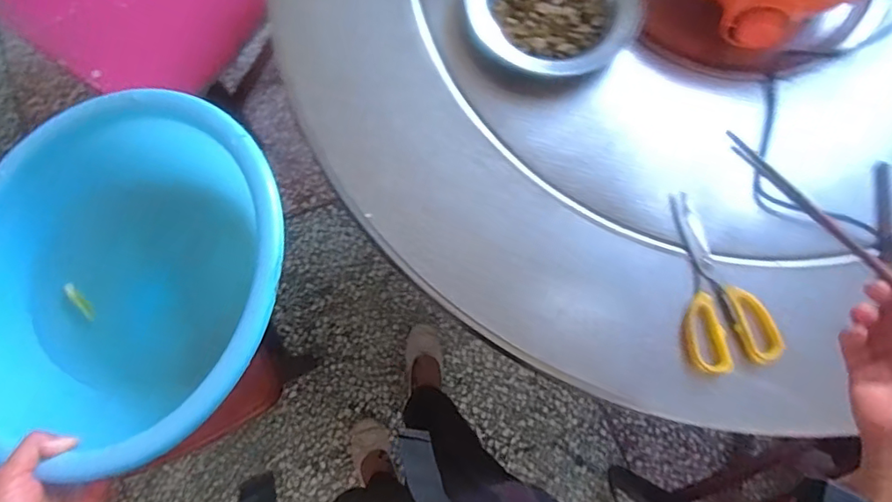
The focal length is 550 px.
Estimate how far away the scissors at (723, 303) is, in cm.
58.1
